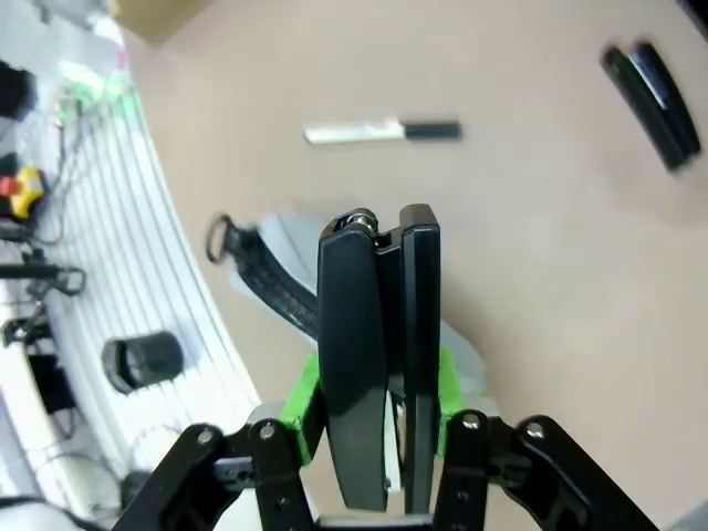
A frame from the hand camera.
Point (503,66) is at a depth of 31 cm.
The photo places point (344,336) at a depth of 12 cm.
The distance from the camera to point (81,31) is 51 cm.
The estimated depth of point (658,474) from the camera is 27 cm.
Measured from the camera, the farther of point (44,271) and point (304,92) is point (44,271).
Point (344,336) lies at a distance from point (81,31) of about 77 cm.
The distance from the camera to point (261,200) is 37 cm.
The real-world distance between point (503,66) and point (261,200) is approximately 26 cm.
